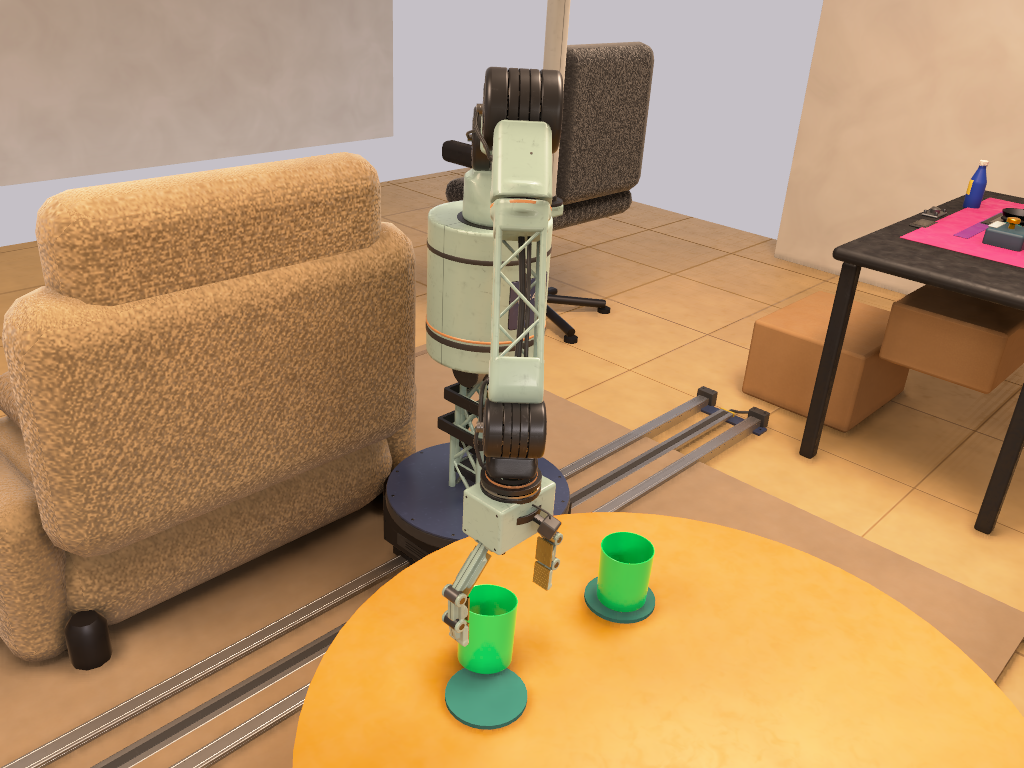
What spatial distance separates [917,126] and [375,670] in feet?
13.67

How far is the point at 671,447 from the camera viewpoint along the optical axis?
3.09 m

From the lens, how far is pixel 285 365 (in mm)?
2063

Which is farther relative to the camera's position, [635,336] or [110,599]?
[635,336]

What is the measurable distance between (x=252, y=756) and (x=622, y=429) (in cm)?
175.6

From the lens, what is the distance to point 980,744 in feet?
4.68

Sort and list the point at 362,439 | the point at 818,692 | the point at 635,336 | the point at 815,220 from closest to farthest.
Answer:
the point at 818,692, the point at 362,439, the point at 635,336, the point at 815,220

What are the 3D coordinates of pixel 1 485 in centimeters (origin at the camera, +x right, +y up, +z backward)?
(-112.2, -22.3, -194.5)

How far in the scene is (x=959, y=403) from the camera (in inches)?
141.61

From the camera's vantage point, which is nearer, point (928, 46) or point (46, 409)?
point (46, 409)

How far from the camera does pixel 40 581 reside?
1937 mm

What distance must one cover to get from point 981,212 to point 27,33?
548.6 centimetres

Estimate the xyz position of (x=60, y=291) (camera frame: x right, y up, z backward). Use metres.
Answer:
(-0.870, 0.178, -1.705)

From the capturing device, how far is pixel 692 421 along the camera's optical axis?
3330mm

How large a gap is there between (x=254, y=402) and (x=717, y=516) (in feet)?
4.77

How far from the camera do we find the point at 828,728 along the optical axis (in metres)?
1.44

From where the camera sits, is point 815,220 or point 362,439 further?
point 815,220

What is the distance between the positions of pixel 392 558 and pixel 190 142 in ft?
16.69

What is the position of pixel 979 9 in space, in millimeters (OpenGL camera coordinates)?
(2192, 1756, -4151)

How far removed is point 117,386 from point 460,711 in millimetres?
949

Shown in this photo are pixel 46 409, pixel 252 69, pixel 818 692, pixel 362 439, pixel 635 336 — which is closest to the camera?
pixel 818 692

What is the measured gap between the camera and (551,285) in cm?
459.5

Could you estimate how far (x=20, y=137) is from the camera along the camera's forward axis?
5.69 metres
